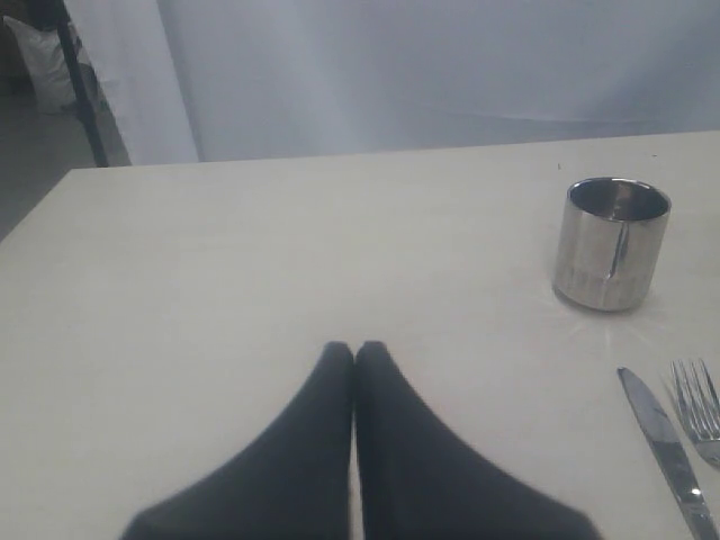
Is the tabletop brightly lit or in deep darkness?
Brightly lit

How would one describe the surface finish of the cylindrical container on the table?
It has a smooth, shiny, reflective metallic finish.

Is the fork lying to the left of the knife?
No, the fork lies to the right of the knife.

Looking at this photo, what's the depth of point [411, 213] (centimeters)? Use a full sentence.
From the lens, point [411, 213] is about 55.7 cm away.

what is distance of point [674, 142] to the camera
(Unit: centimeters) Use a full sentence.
Point [674, 142] sits 67.1 cm from the camera.

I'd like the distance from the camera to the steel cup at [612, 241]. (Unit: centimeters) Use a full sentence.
From the viewpoint of this photo, the steel cup at [612, 241] is 37.6 cm away.

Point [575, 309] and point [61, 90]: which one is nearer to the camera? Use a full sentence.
In the comparison between point [575, 309] and point [61, 90], the closer to the camera is point [575, 309].

